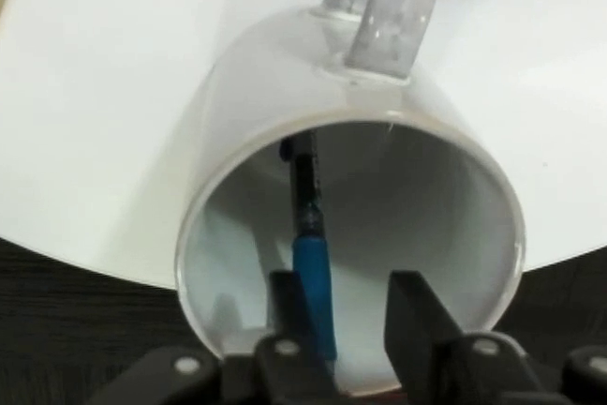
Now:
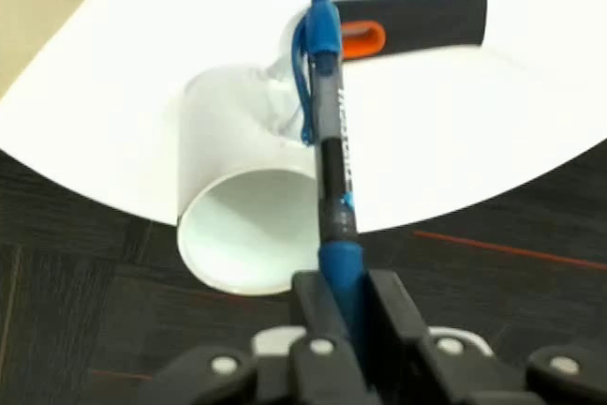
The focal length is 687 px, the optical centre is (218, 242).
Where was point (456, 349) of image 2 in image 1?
on the gripper
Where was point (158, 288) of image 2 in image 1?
hidden
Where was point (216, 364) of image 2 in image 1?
on the gripper
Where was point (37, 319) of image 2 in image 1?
out of view
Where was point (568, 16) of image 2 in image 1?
out of view
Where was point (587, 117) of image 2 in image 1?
out of view
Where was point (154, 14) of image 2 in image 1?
out of view
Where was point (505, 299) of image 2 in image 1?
out of view
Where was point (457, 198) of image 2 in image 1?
out of view
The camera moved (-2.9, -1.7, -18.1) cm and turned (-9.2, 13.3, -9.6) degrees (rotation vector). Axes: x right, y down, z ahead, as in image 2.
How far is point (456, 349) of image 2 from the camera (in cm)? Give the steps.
Match in image 1: it moves with the camera, so can't triangulate
Depth by eye ≈ 12.6 cm
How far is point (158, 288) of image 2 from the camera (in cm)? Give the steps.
Match in image 1: hidden, so can't triangulate
Depth by eye ≈ 157.4 cm
